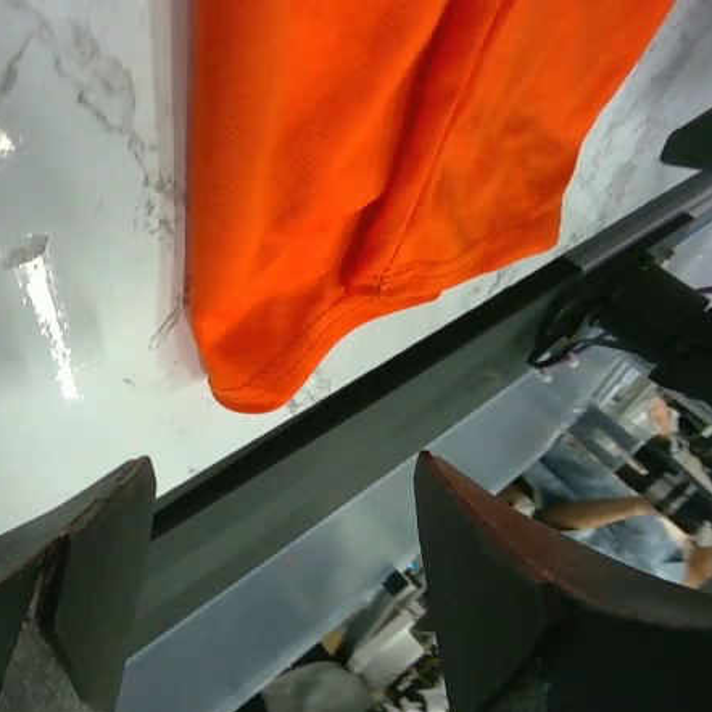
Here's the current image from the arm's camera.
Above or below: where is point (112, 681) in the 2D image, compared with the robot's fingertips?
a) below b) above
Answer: a)
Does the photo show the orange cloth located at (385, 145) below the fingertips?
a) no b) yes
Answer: a)
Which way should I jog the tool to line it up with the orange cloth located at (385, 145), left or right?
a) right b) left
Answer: a)
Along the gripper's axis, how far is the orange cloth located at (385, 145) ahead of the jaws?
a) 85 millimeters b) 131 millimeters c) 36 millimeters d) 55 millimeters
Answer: a)
